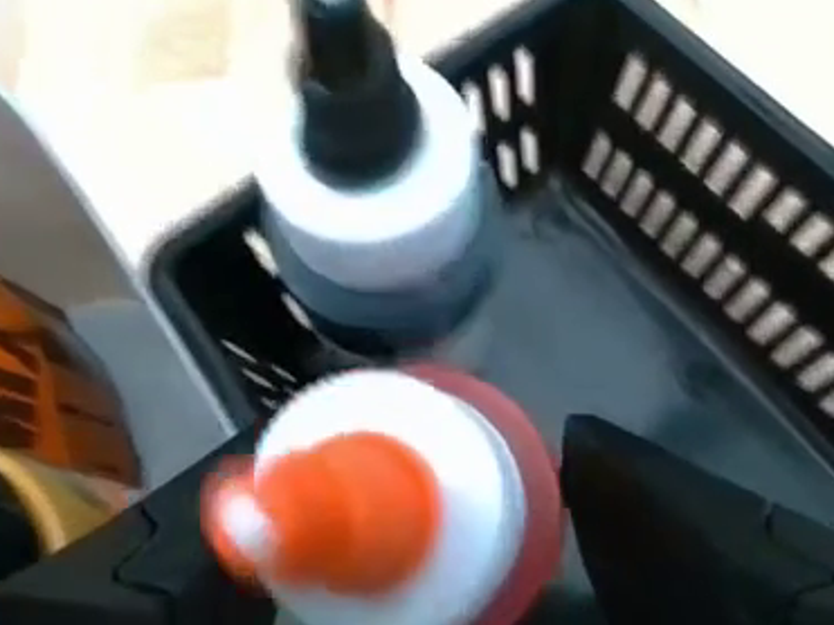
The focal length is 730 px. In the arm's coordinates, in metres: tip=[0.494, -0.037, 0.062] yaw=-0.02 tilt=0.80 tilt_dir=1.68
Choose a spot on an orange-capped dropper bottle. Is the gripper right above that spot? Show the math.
Orange-capped dropper bottle: pixel (385, 518)
Spot straight below the gripper: (448, 524)
Gap right in the picture ≈ -0.003 m
Gap up in the picture ≈ -0.018 m
Picture right, in the arm's axes = (cos(yaw), sin(yaw)) = (cos(-0.02), sin(-0.02)) = (1.000, -0.020)
Picture up, in the arm's axes = (-sin(yaw), cos(yaw)) = (0.020, 1.000)
Move = gap right · picture right + gap up · picture up = -0.003 · (1.000, -0.020) + (-0.018) · (0.020, 1.000) = (-0.003, -0.018) m
Goal = tip + move = (0.494, -0.037) + (-0.003, -0.018) = (0.491, -0.055) m
Distance to move = √((-0.003)² + (-0.018)²) = 0.018 m
Lined up (within 0.02 m)? 0.018 < 0.02, so yes
